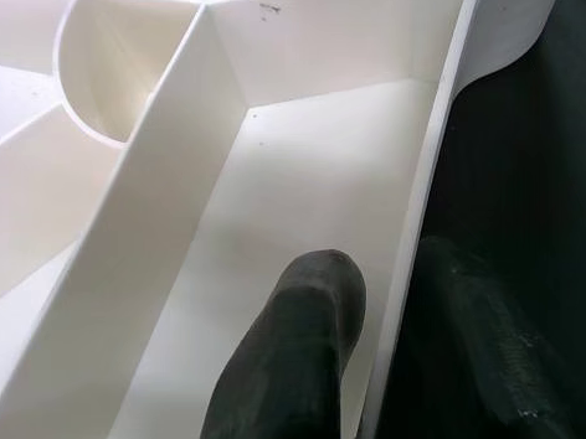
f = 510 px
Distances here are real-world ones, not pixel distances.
range the spot at [54, 372] to the spot at [235, 290]: 4.4 cm
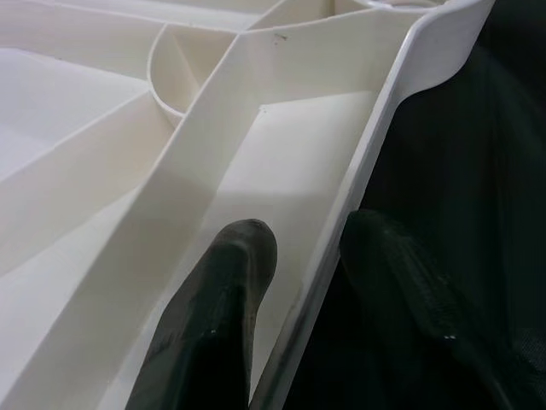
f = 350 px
range the spot at [496, 304] to the spot at [60, 151]: 16.6 cm
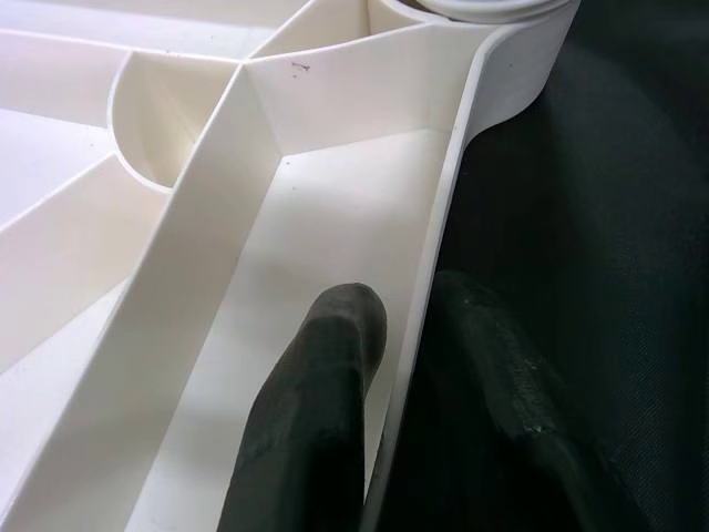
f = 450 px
range the spot at [504, 130] to the spot at [178, 40]: 12.9 cm
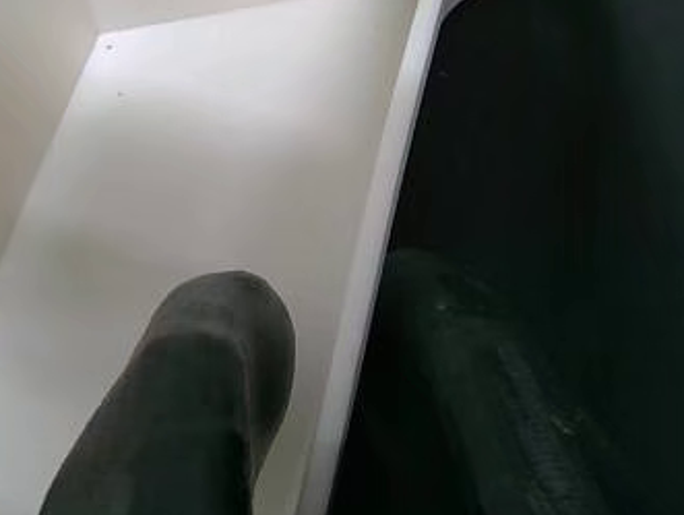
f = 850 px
range the spot at [73, 195] to the spot at [354, 356]: 8.6 cm
